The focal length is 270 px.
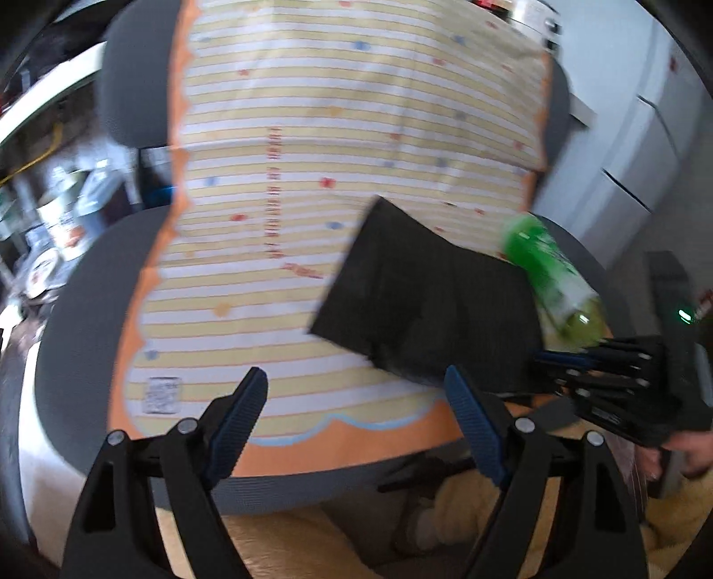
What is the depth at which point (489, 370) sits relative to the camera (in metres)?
0.20

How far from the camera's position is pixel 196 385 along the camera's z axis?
169mm

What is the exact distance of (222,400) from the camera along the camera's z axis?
0.08m

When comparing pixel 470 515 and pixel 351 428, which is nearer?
pixel 351 428

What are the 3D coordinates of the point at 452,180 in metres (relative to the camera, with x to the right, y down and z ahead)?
(0.150, -0.186, 0.378)

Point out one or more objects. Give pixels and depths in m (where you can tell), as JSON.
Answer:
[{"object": "bottle", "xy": [552, 285], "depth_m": 0.247}, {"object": "grey office chair seat", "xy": [76, 312]}, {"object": "bag", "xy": [428, 307], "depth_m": 0.231}]

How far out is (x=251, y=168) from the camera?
1.025ft

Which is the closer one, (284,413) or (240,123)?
(284,413)

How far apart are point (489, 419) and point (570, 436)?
11.22 inches

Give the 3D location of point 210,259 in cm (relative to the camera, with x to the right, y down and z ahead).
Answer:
(-14.6, -4.1, 24.7)

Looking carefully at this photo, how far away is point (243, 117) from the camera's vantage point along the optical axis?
10.32 inches

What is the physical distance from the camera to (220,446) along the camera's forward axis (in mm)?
67

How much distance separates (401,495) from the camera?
513 mm

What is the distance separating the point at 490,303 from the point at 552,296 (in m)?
0.09

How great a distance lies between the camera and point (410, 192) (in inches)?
14.89

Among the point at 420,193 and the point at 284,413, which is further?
the point at 420,193

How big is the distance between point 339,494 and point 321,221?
268mm

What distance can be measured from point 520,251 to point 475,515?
1.250ft
